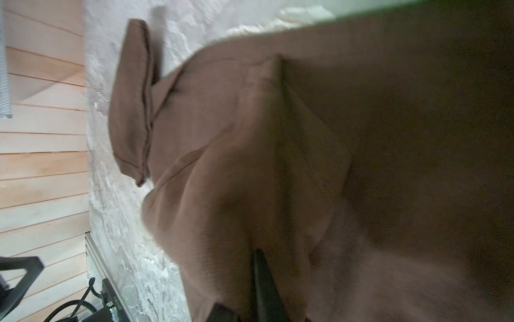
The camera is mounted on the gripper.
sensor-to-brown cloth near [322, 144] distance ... 5 in.
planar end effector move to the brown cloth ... Right 2 in, up 2 in.
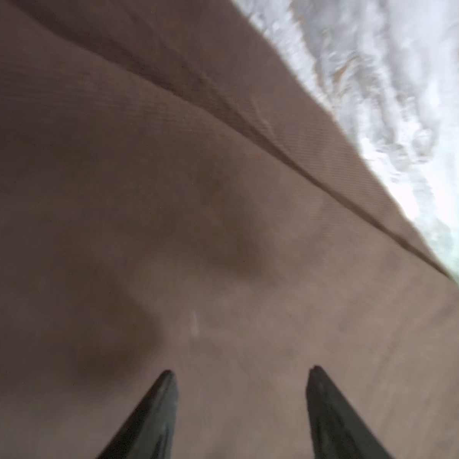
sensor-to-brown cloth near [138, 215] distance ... 4 in.
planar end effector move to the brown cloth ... Left 1 in, up 2 in.
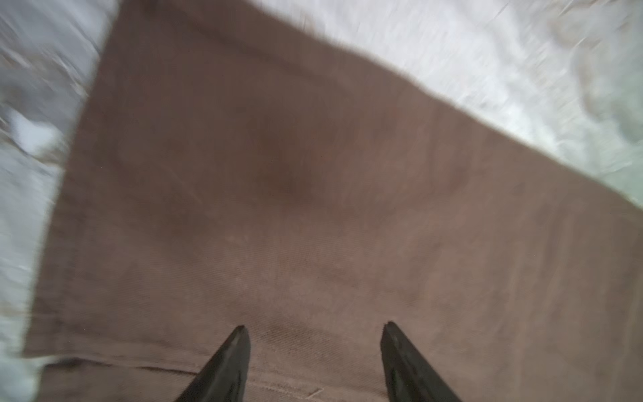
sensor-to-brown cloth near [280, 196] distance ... 6 in.
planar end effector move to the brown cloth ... Left 1 in, up 1 in.
